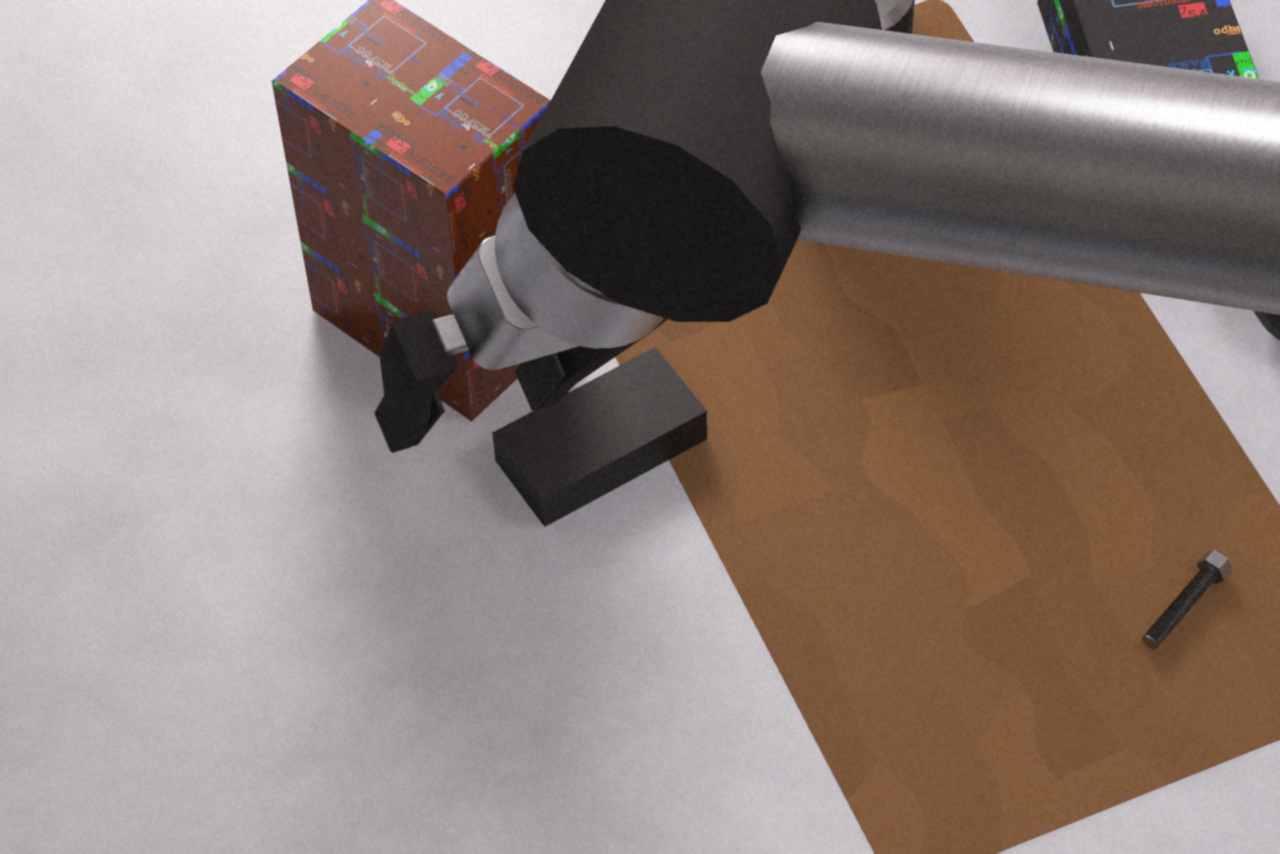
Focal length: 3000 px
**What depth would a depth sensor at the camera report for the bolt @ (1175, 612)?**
1.28 m

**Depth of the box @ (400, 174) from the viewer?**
1.24 m

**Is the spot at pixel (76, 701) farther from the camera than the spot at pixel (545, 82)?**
no

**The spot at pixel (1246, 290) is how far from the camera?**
0.88 m

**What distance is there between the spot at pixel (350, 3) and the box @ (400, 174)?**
0.29 m

